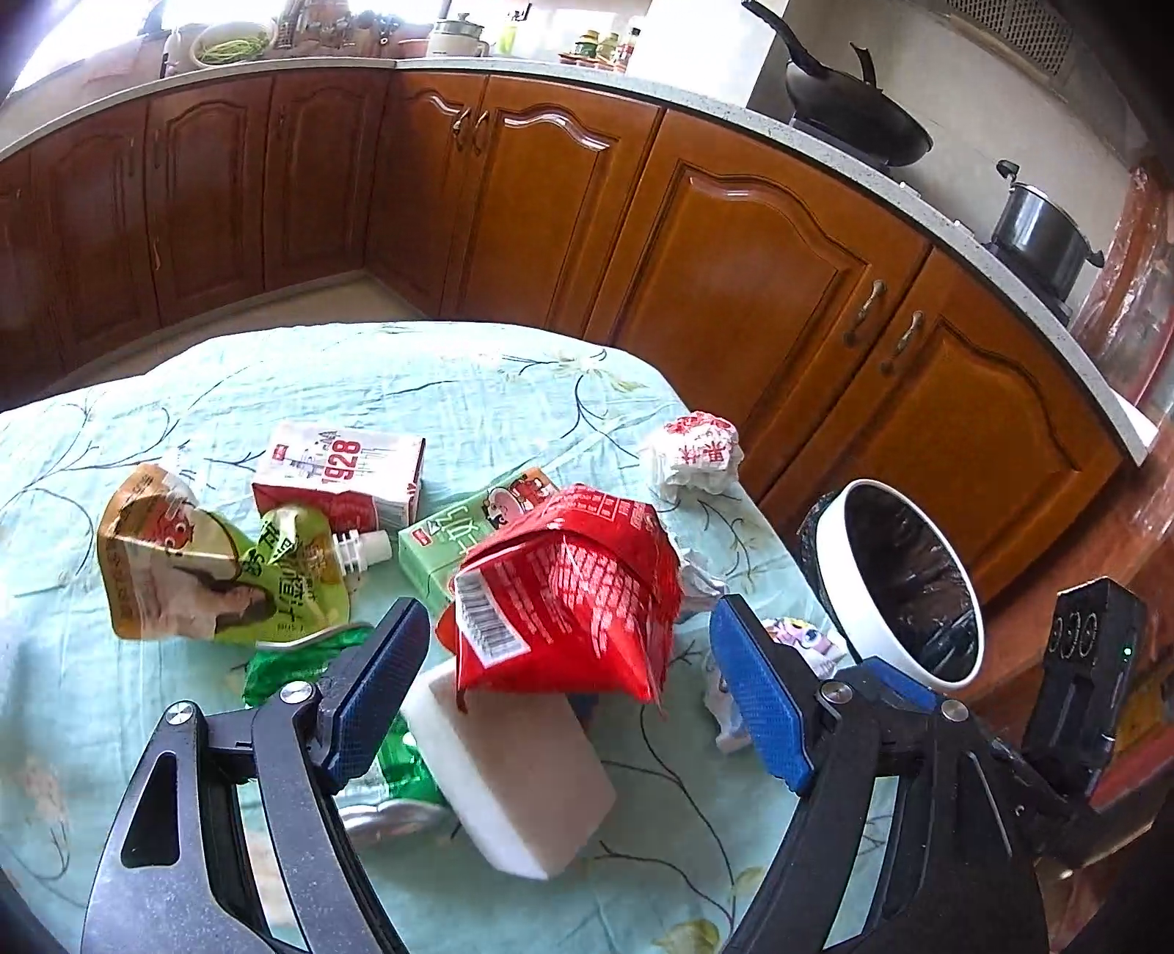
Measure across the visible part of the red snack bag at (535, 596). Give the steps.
Actual span ≈ 6.7 cm
Edge pixels: (451, 600), (681, 591)
Span in the image = √((681 - 451)² + (600 - 591)²) = 230 px
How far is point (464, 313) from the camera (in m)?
1.040
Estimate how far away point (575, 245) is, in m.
0.757
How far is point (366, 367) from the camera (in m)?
0.293
